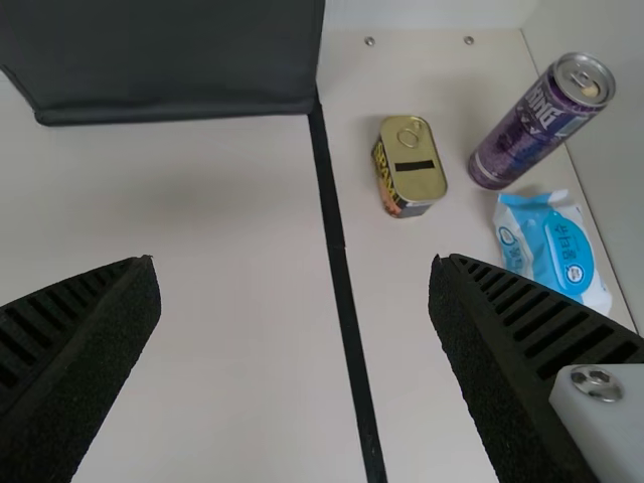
Of the two, the spot at pixel column 224, row 28 and the spot at pixel column 270, row 83, which one is farther back?
the spot at pixel column 270, row 83
How much distance separates the camera from the spot at pixel column 601, row 355 (mm)?
about 71 millimetres
Which is at less depth: the spot at pixel column 327, row 61 or the wet wipes pack near column 565, row 255?
the wet wipes pack near column 565, row 255
Give me the range from the camera to the spot at pixel column 403, row 302. In mm, please.
about 398 millimetres
How much distance separates the camera from the spot at pixel column 455, row 426 (mm)?
about 365 millimetres
200 millimetres: is the spot at pixel column 184, row 342 farther than that from the camera?
yes
